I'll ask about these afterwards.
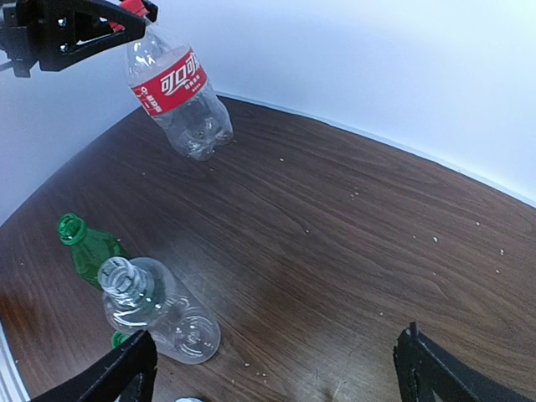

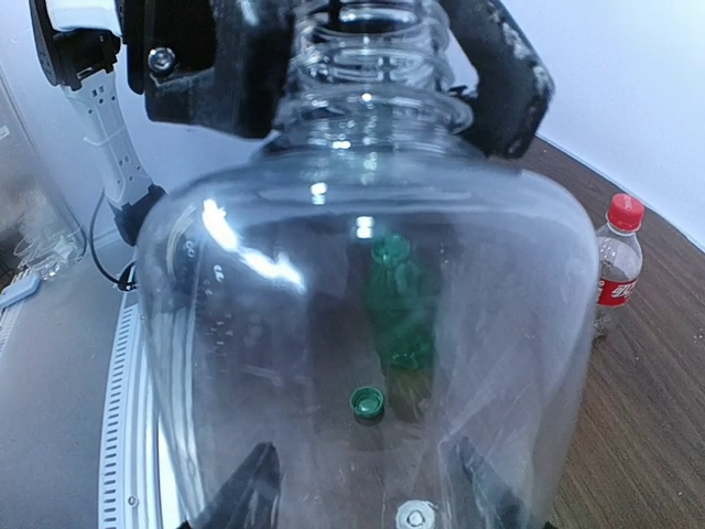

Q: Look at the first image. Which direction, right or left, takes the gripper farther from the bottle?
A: right
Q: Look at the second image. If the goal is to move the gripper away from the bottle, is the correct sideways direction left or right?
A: left
